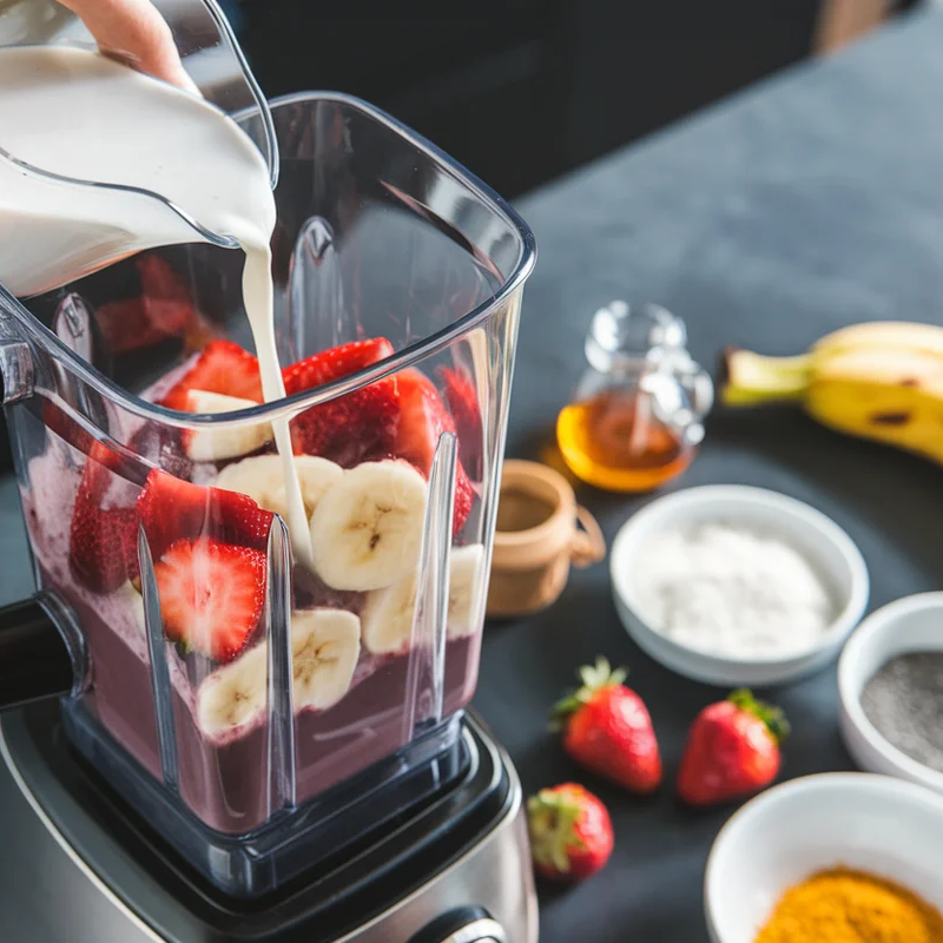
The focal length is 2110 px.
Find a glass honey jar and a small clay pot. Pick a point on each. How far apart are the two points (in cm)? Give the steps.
Glass honey jar: pixel (634, 402), depth: about 86.4 cm
Small clay pot: pixel (538, 539), depth: about 78.2 cm
Offset across the image: about 7.2 cm
Depth offset = 86.4 - 78.2 = 8.2 cm
Straight-line distance = sqrt(offset across the image^2 + depth offset^2) = sqrt(7.2^2 + 8.2^2) = 10.9 cm
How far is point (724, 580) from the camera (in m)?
0.810
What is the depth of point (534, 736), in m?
0.768
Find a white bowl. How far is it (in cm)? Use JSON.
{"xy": [771, 522], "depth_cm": 82.8}
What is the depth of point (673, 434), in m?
0.856
